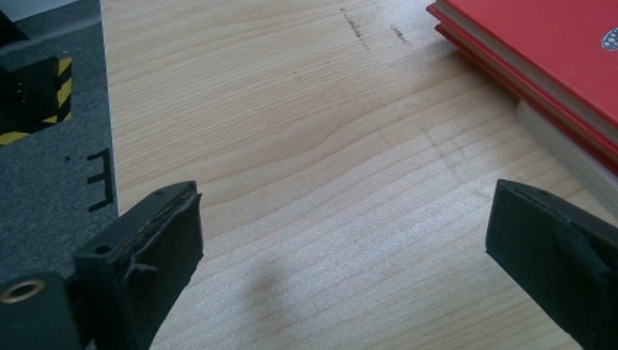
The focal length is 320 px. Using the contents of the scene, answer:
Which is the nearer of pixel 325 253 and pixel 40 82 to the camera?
pixel 325 253

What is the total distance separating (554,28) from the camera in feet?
0.436

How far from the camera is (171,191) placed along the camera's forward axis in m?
0.083

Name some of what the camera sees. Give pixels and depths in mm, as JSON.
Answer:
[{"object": "red book", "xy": [540, 64], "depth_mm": 122}]

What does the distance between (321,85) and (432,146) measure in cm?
6.6

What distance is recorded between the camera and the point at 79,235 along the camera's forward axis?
2.812ft

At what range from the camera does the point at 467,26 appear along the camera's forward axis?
14.5cm

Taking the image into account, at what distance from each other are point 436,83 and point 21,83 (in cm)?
144.1

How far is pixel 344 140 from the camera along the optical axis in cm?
15.3

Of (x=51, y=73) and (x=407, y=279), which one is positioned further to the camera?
(x=51, y=73)

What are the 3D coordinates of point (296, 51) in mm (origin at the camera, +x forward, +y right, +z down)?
(185, -8, -72)

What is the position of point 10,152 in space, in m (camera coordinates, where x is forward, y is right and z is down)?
(1.021, -0.971, -0.074)

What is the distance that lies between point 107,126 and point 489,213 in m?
1.157

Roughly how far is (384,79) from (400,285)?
0.104 m

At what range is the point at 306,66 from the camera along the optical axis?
7.02 inches

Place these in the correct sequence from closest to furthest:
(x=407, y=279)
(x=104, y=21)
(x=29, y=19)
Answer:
(x=407, y=279) < (x=104, y=21) < (x=29, y=19)

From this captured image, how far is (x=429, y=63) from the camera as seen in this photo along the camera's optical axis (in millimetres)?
168

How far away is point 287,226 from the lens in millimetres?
136
